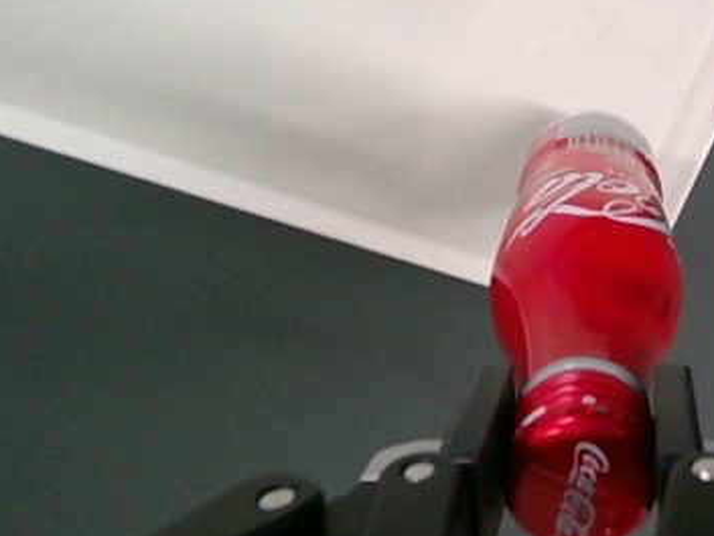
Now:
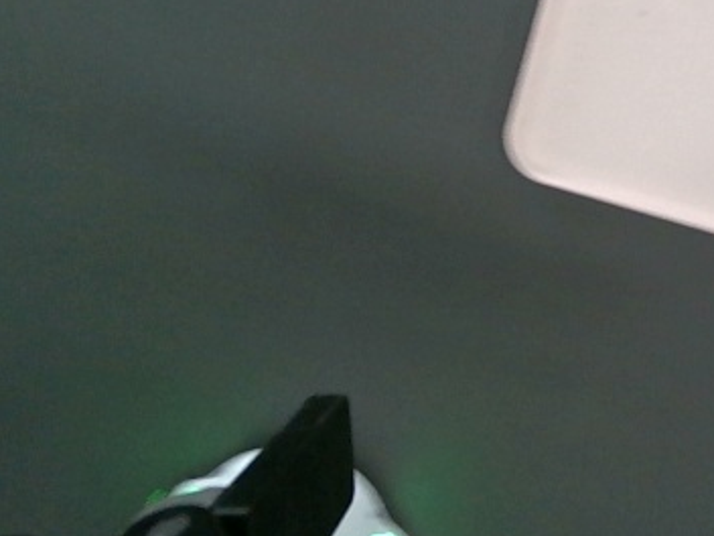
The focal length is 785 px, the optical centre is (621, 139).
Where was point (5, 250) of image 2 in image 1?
out of view
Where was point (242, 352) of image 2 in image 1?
out of view
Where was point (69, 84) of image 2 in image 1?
out of view
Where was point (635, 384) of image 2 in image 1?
[108, 426]
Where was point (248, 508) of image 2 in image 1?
on the gripper
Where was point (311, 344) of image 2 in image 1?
out of view
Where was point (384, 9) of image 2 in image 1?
out of view
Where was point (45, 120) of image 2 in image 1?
out of view
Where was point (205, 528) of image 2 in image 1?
on the gripper
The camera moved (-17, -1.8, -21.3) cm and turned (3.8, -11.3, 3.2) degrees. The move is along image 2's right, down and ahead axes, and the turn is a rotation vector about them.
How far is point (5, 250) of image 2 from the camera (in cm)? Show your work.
In image 1: out of view, so can't triangulate
Estimated depth ≈ 57.5 cm
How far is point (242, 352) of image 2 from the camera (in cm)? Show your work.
In image 1: out of view, so can't triangulate
Estimated depth ≈ 59.8 cm
